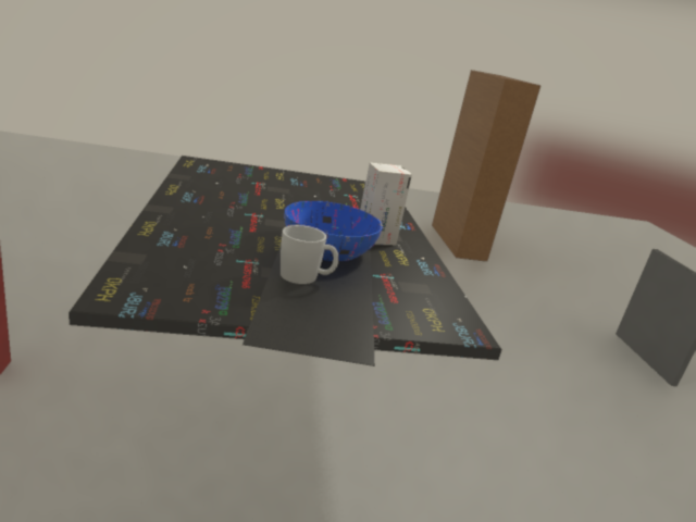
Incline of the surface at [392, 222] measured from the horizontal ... 90°
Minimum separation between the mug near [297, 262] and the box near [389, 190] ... 25.3 cm
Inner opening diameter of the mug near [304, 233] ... 8.5 cm
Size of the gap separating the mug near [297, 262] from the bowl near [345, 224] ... 2.1 cm
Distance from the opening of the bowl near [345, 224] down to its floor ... 7.6 cm
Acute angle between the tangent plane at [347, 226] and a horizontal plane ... 56°
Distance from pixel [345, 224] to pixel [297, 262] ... 33.3 cm
